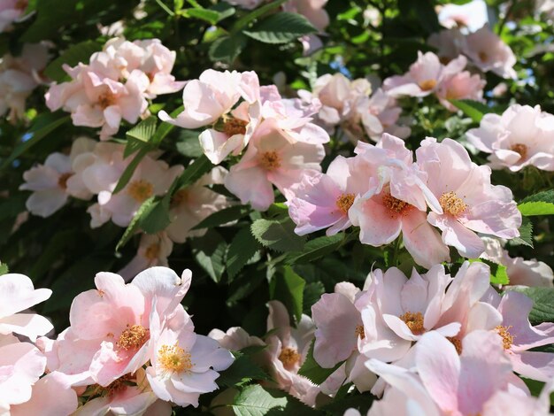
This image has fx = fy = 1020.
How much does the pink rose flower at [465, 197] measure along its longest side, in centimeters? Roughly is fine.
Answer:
Around 7 centimetres, longest side.
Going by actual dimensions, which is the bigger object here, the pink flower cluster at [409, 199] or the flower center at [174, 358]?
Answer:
The pink flower cluster is the larger one.
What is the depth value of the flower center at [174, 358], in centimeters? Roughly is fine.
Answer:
54 centimetres, roughly.
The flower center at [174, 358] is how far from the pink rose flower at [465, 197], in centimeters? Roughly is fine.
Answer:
Estimated: 18 centimetres.
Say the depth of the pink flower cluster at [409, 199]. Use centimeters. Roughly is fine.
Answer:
53 centimetres, roughly.
